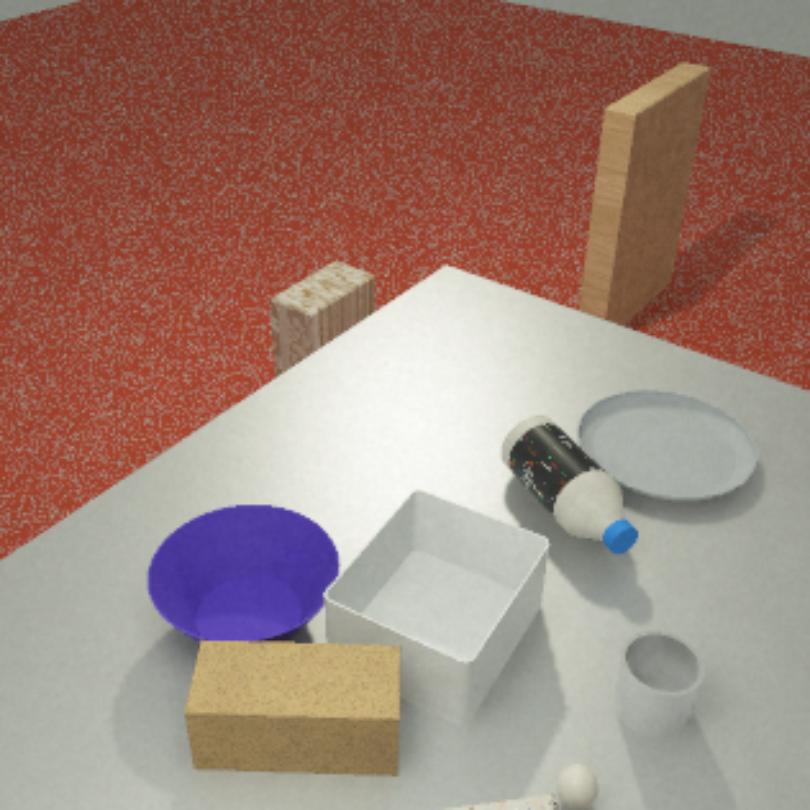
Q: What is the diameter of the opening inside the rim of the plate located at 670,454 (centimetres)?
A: roughly 18 cm
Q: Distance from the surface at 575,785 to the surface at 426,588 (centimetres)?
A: roughly 23 cm
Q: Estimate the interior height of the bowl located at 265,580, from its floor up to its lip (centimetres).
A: roughly 6 cm
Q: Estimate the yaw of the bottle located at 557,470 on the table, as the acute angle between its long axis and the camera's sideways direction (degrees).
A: roughly 63°
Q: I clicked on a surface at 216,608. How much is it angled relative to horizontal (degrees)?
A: roughly 1°
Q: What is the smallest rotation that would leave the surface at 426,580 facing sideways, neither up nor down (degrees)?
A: roughly 90°
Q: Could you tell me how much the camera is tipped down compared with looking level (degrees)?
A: roughly 36°
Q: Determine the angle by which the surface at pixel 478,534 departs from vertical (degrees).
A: roughly 0°
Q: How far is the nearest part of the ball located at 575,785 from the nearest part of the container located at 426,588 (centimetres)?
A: roughly 8 cm
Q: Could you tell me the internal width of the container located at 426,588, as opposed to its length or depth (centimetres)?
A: roughly 13 cm
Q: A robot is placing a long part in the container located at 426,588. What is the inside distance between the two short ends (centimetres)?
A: roughly 15 cm
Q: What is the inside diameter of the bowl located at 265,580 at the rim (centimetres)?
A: roughly 16 cm
